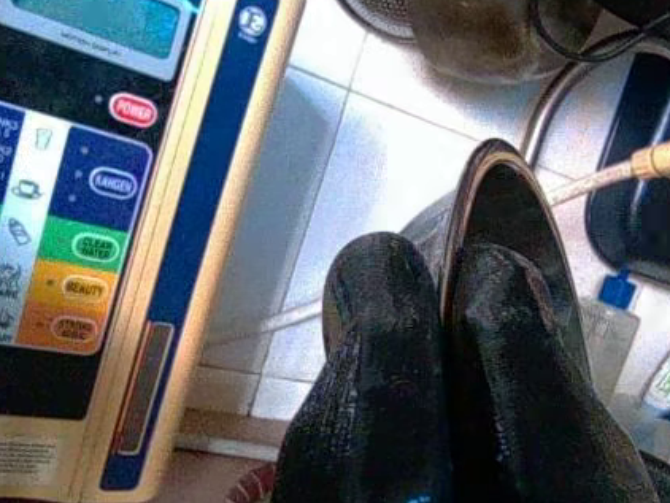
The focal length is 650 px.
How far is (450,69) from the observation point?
481 mm

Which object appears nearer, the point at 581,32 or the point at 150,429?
the point at 150,429

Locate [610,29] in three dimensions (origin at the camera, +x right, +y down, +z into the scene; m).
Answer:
(0.221, -0.179, 0.491)

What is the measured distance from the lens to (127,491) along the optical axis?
1.061 ft

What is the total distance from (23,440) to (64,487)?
0.033 metres

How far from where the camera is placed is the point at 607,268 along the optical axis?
63.1 centimetres

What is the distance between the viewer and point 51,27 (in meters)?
0.262

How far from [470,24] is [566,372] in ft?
1.322

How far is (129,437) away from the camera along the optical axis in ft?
1.036

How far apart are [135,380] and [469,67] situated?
32.2 centimetres

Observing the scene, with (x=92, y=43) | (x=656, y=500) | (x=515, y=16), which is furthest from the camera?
(x=515, y=16)

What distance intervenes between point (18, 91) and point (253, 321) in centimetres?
27.4

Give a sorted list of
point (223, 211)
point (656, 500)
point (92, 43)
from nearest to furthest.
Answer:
1. point (656, 500)
2. point (92, 43)
3. point (223, 211)

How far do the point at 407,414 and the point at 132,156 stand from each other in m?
0.249

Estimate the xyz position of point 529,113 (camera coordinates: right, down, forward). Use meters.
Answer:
(0.177, -0.126, 0.564)

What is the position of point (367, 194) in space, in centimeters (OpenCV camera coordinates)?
(2.7, -4.7, 52.1)

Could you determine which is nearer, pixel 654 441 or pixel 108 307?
pixel 108 307

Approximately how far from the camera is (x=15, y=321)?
28.1 cm

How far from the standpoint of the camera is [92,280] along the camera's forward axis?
290 millimetres

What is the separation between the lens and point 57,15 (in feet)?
0.860

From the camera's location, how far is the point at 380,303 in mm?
81

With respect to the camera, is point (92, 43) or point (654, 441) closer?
point (92, 43)

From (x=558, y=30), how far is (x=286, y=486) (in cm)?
44.1
